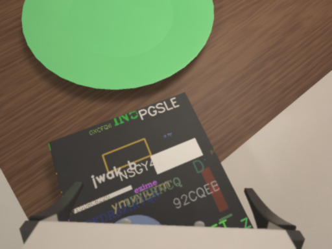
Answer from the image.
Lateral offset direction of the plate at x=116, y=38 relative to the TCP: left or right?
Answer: Left
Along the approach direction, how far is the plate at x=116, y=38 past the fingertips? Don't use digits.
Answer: Seven inches
